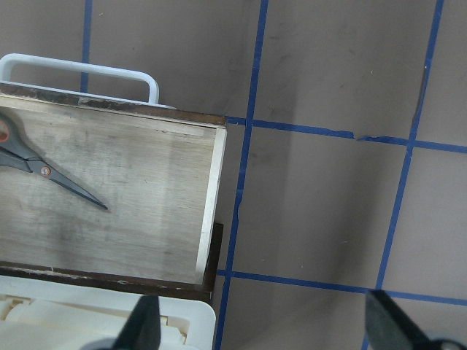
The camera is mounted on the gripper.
Centering the tool tip on the scissors at column 17, row 156 calls for a sideways translation of 263 millimeters to the left.
The approach depth from the fingertips to the scissors at column 17, row 156 is about 233 millimeters.
From the wrist cam's viewpoint, getting the tool on the scissors at column 17, row 156 means going up.
